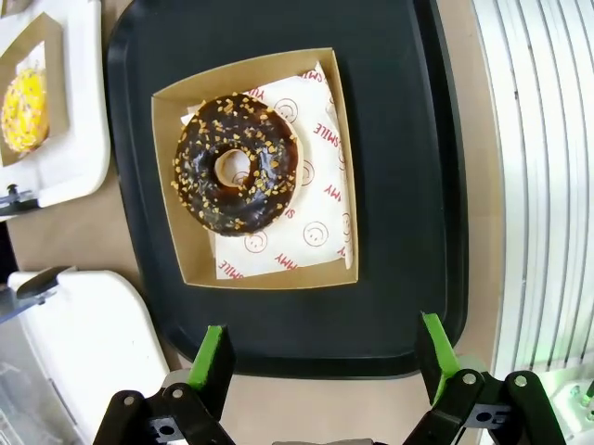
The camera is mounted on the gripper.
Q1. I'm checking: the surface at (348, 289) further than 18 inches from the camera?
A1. No

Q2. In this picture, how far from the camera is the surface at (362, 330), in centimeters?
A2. 25.1 centimeters

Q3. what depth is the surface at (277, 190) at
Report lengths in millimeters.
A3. 198 millimeters

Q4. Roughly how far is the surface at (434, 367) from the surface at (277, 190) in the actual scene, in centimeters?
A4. 13.3 centimeters

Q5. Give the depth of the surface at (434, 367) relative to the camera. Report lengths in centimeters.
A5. 10.0 centimeters

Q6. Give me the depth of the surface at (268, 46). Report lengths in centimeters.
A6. 21.7 centimeters

